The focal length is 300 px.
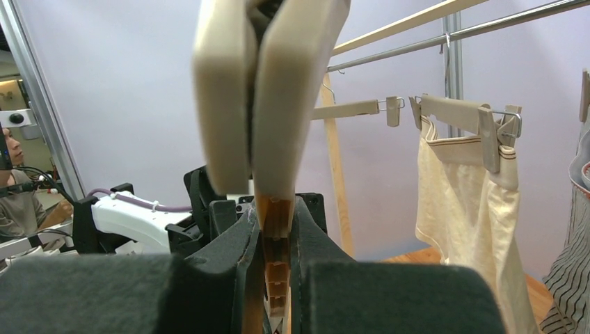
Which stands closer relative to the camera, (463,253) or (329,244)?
(329,244)

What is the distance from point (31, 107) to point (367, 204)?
2.855 feet

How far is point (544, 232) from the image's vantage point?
656 millimetres

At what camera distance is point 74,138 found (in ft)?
2.33

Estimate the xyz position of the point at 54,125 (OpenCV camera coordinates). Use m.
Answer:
(-0.552, -0.092, 0.687)

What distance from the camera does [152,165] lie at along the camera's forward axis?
2.471ft

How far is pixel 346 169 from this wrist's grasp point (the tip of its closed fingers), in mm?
711

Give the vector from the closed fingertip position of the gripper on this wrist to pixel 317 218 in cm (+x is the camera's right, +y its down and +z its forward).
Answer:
(3.1, 3.3, 14.5)

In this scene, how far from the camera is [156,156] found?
0.75 metres

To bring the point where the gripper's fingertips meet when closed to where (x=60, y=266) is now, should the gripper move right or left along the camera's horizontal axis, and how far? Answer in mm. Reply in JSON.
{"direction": "left", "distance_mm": 20}

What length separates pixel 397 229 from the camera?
2.968 feet

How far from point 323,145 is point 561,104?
1.652ft

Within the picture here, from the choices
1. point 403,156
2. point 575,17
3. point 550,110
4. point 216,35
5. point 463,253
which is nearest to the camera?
point 216,35

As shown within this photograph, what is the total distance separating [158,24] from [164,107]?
191mm

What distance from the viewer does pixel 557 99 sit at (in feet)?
1.89

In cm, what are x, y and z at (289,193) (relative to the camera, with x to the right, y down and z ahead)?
(-0.1, 0.8, 8.6)

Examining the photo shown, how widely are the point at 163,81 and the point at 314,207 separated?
0.59 m

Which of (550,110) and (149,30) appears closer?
(550,110)

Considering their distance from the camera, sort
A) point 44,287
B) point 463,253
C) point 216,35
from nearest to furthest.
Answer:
point 44,287 < point 216,35 < point 463,253

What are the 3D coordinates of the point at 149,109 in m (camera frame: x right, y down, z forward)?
(-0.346, -0.135, 0.725)

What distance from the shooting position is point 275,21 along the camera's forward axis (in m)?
0.06

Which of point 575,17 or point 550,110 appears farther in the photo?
point 550,110

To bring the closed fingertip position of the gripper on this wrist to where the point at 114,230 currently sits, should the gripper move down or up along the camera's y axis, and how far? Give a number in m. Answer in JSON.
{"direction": "down", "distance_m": 0.085}

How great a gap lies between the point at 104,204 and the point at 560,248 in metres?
0.89

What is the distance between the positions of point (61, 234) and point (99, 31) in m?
0.47

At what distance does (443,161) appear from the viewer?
376mm

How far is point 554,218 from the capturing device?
62.8 centimetres
